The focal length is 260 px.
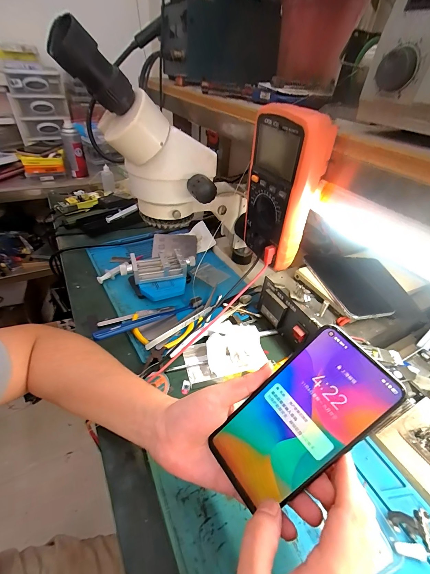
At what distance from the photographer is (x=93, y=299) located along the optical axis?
478 mm

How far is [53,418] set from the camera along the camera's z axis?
101.6 cm

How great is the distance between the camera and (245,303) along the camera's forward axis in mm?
479

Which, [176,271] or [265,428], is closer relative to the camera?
[265,428]

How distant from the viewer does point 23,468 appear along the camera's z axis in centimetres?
89.9

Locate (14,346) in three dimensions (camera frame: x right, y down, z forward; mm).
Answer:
(-244, 72, 318)

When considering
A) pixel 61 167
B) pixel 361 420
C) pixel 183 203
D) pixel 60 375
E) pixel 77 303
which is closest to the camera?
pixel 361 420

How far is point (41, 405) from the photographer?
104.6 centimetres

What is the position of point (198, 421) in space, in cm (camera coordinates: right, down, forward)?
(-1.5, 12.0, 23.4)

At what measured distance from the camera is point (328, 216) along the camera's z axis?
323 millimetres

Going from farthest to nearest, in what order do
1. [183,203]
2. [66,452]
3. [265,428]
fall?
[66,452], [183,203], [265,428]

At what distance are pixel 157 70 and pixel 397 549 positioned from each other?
0.90m

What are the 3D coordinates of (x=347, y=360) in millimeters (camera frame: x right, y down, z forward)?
(106, 59, 209)

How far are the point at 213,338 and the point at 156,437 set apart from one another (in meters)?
0.18

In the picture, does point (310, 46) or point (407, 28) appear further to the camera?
point (310, 46)

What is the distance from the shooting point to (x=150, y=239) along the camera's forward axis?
63.6cm

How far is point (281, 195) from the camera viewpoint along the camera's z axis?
29.8 centimetres

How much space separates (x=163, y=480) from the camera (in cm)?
27.9

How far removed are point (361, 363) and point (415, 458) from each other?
0.739 ft

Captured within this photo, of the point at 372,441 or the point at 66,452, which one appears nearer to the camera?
the point at 372,441

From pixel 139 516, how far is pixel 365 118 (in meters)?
0.45

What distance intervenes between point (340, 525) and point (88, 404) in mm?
261

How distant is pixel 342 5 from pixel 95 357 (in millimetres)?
668
